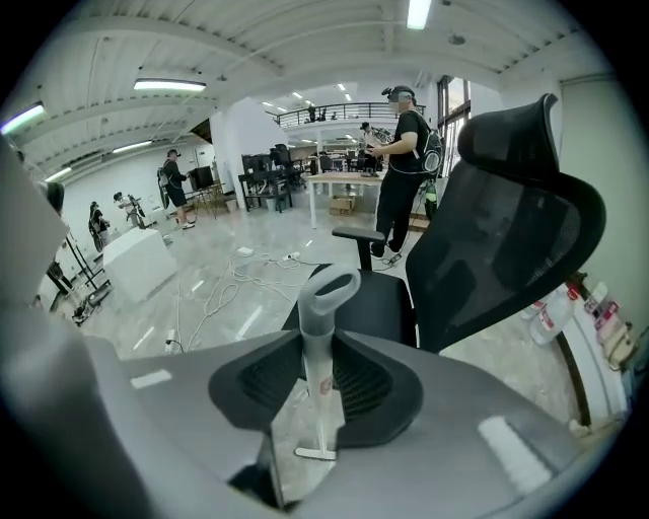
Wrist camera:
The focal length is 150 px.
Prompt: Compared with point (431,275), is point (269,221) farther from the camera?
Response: yes

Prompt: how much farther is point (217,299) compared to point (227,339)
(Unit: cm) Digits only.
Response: 29.4

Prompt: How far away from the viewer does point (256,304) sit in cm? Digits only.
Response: 115.7

